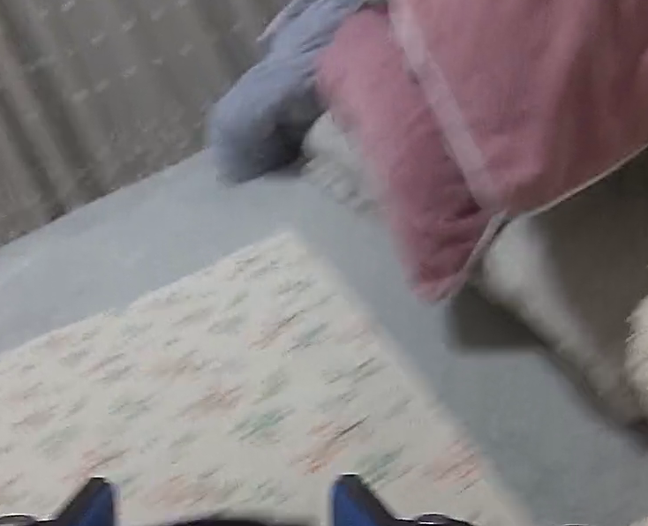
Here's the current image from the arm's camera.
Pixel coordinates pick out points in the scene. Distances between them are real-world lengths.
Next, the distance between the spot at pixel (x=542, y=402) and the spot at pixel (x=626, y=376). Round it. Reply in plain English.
Somewhere around 9 cm.
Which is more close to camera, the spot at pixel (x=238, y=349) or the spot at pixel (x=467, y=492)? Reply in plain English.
It looks like the spot at pixel (x=467, y=492) is nearer.
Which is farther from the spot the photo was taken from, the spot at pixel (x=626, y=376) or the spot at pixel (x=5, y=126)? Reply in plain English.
Farther: the spot at pixel (x=5, y=126)
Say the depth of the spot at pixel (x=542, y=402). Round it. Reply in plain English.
It's 41 cm away.
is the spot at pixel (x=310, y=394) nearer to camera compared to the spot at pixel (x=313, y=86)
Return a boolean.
True
